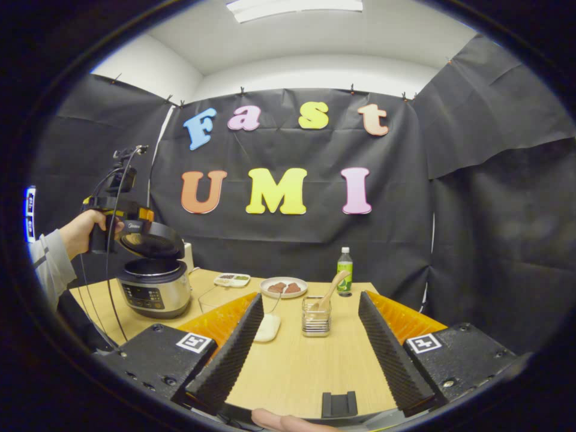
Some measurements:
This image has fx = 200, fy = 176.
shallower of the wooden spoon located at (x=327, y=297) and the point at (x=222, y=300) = The wooden spoon located at (x=327, y=297).
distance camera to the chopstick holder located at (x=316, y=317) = 43 cm.
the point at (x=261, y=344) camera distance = 38 cm.
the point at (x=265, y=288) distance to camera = 77 cm.
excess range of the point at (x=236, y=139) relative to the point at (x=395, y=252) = 20 cm.
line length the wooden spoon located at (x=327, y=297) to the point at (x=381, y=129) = 114 cm.
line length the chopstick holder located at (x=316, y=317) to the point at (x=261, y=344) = 17 cm.
